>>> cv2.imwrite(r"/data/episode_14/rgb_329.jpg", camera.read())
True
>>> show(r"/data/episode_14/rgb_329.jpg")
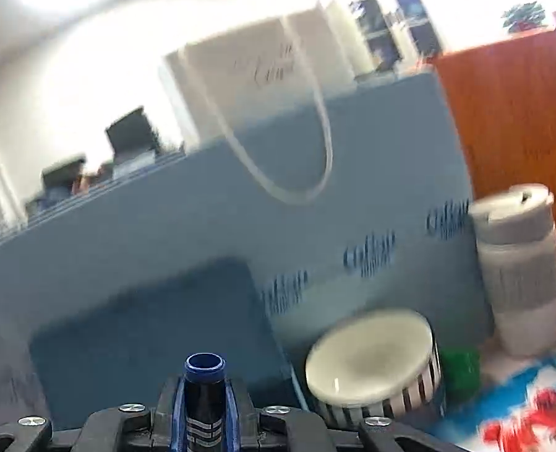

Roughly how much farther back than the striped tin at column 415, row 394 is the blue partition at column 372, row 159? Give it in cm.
8.2 cm
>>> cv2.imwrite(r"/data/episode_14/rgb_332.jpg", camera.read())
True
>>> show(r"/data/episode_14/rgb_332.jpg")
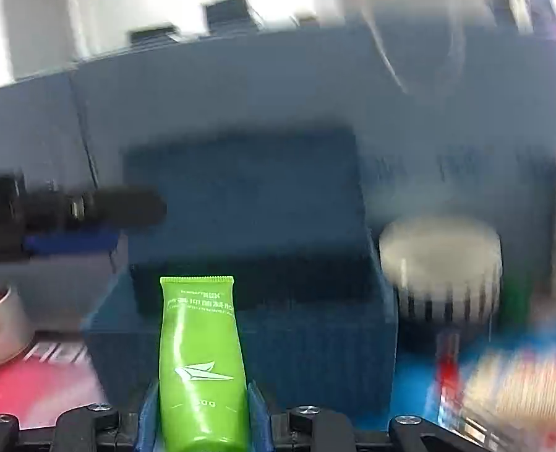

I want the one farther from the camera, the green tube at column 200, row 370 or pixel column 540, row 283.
pixel column 540, row 283
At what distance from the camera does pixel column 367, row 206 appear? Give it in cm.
41.5 cm
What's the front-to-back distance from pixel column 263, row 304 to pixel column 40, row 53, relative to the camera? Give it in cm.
271.2 cm
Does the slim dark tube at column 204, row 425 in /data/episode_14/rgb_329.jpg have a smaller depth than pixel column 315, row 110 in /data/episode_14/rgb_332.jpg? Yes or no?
yes
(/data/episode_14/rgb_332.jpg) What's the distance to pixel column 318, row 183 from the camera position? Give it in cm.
37.8 cm
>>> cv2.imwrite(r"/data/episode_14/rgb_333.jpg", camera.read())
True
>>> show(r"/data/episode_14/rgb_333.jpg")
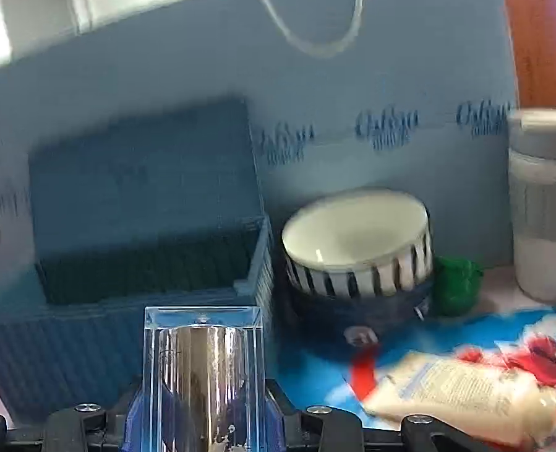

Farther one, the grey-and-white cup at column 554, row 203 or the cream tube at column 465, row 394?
the grey-and-white cup
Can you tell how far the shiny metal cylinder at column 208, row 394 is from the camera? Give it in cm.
11.1 cm
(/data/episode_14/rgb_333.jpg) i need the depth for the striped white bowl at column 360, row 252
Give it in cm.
29.7 cm
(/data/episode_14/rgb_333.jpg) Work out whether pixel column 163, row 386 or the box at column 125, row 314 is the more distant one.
the box at column 125, row 314
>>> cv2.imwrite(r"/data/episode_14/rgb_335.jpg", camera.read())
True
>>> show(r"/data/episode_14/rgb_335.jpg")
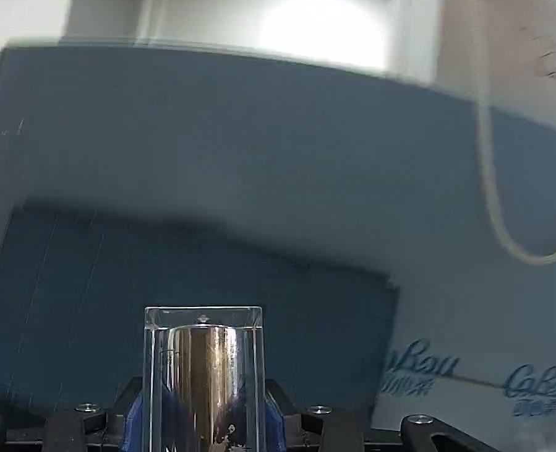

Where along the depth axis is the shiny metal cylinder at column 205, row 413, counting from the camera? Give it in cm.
10.9 cm
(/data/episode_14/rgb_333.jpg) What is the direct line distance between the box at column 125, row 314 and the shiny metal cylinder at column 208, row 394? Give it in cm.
15.5 cm
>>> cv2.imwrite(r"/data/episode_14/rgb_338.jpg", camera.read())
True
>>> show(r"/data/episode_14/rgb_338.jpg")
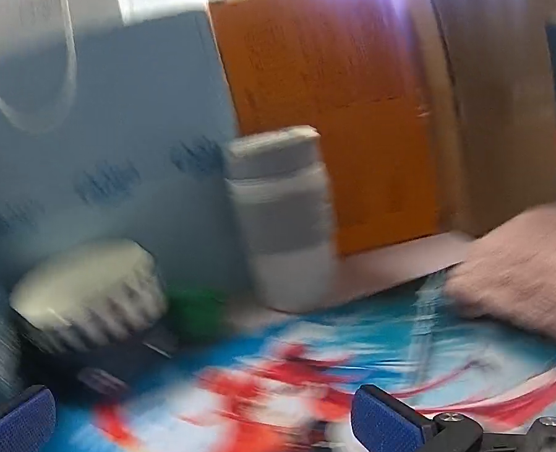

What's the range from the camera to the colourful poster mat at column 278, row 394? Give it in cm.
28.0 cm
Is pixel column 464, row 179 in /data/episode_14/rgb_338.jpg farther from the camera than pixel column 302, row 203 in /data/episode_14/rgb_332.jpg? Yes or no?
yes
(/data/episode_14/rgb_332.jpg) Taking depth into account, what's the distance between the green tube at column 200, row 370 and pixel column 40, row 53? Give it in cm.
375.5 cm
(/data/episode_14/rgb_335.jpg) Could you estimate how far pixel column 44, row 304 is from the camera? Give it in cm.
20.2 cm
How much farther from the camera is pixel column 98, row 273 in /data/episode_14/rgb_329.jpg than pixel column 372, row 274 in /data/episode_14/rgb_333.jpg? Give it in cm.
7.1 cm
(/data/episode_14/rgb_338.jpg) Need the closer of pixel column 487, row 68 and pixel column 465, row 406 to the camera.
pixel column 465, row 406
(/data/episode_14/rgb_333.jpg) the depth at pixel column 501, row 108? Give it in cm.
34.5 cm
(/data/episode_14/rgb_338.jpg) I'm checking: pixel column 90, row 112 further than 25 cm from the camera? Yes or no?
yes
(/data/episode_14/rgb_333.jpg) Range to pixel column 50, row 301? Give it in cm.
36.8 cm
